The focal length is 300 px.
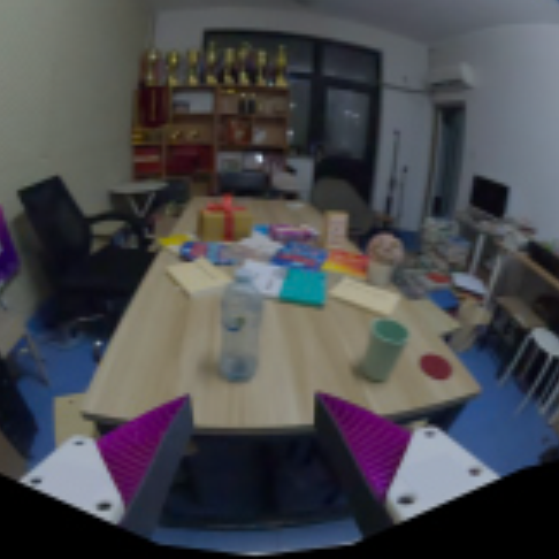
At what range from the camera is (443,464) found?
7.2cm

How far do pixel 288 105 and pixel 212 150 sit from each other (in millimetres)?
1071

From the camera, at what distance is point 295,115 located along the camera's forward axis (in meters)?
3.495

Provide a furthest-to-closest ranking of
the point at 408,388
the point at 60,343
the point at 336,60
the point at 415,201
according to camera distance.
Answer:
1. the point at 415,201
2. the point at 336,60
3. the point at 60,343
4. the point at 408,388

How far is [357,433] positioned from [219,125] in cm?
369.5

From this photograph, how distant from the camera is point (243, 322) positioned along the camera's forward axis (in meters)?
0.478

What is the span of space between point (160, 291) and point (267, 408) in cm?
49.2

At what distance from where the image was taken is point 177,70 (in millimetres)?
2871

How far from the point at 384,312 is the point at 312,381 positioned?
35.7 cm

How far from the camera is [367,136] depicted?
12.236ft

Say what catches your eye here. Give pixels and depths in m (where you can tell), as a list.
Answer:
- long wooden table [198,381]: 0.532 m
- clear plastic bottle [239,326]
- green cup [384,346]: 0.534 m
- monitor [495,201]: 2.355 m

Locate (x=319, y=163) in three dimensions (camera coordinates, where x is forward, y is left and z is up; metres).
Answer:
(3.838, -0.552, 1.552)

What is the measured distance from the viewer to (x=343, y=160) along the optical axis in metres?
3.854

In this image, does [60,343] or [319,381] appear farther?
[60,343]

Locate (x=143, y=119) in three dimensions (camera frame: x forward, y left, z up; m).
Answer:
(2.968, 1.595, 1.938)

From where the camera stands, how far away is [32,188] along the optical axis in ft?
3.878

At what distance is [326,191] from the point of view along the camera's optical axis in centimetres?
332.9

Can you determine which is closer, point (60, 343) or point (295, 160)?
point (60, 343)
